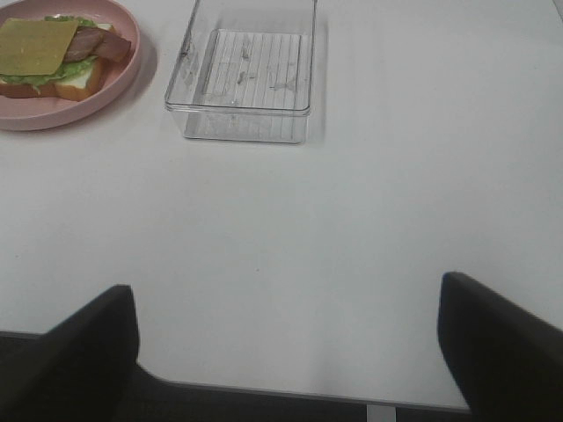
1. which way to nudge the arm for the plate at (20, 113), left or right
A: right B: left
B
